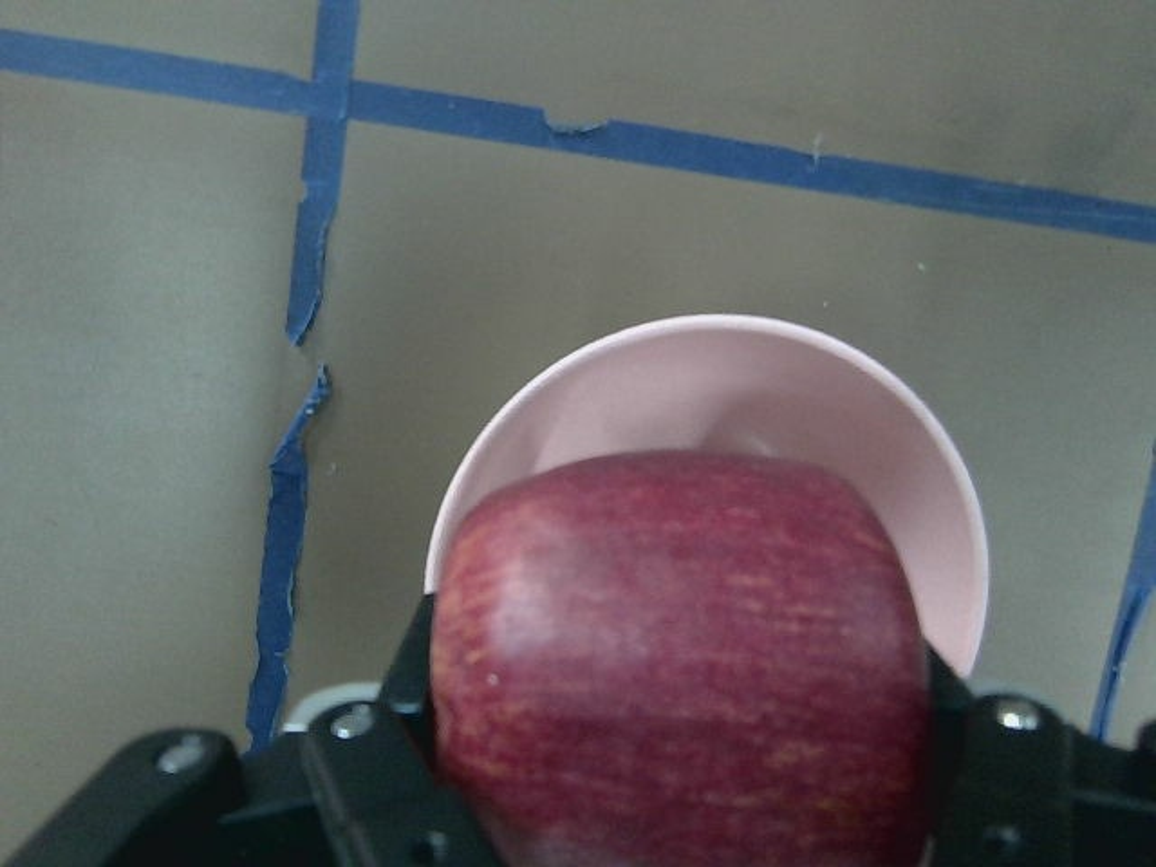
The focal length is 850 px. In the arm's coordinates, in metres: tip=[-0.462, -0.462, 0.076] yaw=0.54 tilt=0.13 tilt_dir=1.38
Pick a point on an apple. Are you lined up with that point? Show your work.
Apple: at (680, 658)
Spot straight below the gripper: (653, 635)
Error right in the picture ≈ -0.002 m
Error up in the picture ≈ 0.012 m, ignoring height (the point only appears below the landing spot because of the viewpoint)
Picture right, in the arm's axes = (cos(yaw), sin(yaw)) = (cos(0.54), sin(0.54)) = (0.858, 0.514)
Picture up, in the arm's axes = (-sin(yaw), cos(yaw)) = (-0.514, 0.858)
Move = error right × picture right + error up × picture up = -0.002 × (0.858, 0.514) + 0.012 × (-0.514, 0.858) = (-0.008, 0.009) m
New position = tip + move = (-0.462, -0.462) + (-0.008, 0.009) = (-0.470, -0.453) m
Length of the move = √((-0.008)² + 0.009²) = 0.012 m
Lined up (within 0.02 m)? 0.012 < 0.02, so yes
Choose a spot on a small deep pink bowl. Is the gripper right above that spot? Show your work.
Small deep pink bowl: at (716, 380)
Spot straight below the gripper: (653, 635)
Error right in the picture ≈ 0.025 m
Error up in the picture ≈ 0.045 m
Picture right, in the arm's axes = (cos(yaw), sin(yaw)) = (cos(0.54), sin(0.54)) = (0.858, 0.514)
Picture up, in the arm's axes = (-sin(yaw), cos(yaw)) = (-0.514, 0.858)
Move = error right × picture right + error up × picture up = 0.025 × (0.858, 0.514) + 0.045 × (-0.514, 0.858) = (-0.002, 0.051) m
New position = tip + move = (-0.462, -0.462) + (-0.002, 0.051) = (-0.464, -0.411) m
Length of the move = √((-0.002)² + 0.051²) = 0.051 m
Lined up (within 0.02 m)? 0.051 ≥ 0.02, so no
